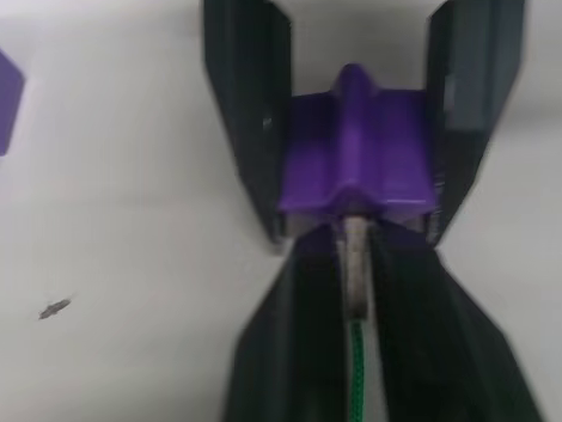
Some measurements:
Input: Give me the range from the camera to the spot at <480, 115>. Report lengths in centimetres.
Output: Around 8.7cm
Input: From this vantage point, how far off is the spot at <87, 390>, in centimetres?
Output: Around 11.0cm
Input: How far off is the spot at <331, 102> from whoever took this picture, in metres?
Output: Around 0.106m
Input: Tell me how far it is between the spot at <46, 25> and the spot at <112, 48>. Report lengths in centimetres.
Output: Around 2.8cm
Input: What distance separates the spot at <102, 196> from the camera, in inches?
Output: Around 5.1in
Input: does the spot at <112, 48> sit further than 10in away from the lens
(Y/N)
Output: N
